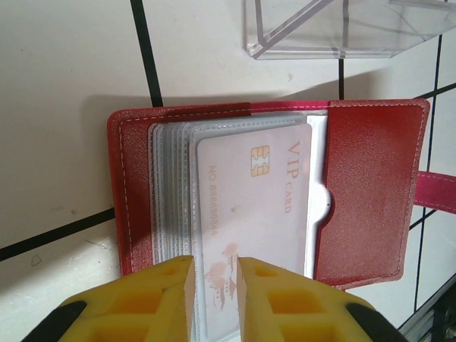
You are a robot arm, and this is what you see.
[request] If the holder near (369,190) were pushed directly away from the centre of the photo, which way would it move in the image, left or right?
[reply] right
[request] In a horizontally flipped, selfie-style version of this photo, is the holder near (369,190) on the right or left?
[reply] left
